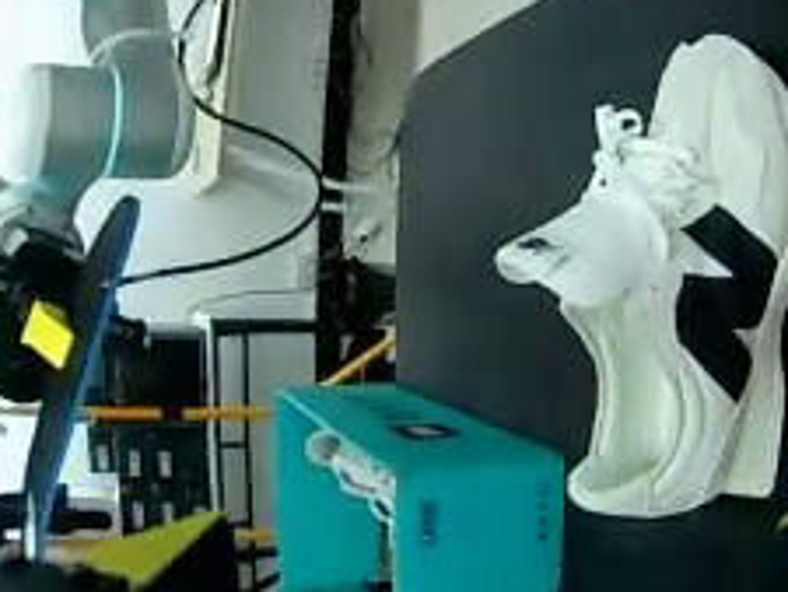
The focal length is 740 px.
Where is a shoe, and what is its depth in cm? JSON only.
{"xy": [677, 260], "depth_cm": 39.2}
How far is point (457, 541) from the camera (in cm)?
55.6
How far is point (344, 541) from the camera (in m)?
0.92
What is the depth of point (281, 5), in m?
3.41
